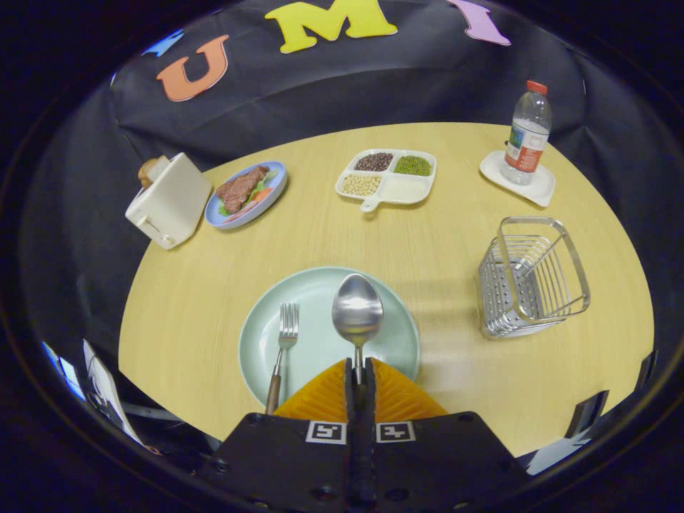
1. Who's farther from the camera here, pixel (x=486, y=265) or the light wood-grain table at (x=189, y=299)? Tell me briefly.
I think the light wood-grain table at (x=189, y=299).
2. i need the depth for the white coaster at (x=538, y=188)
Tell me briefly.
The depth is 11.0 inches.
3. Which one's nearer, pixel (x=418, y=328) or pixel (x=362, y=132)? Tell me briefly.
Should be pixel (x=418, y=328).
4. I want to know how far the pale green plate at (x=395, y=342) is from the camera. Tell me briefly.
Roughly 8.2 inches from the viewpoint.
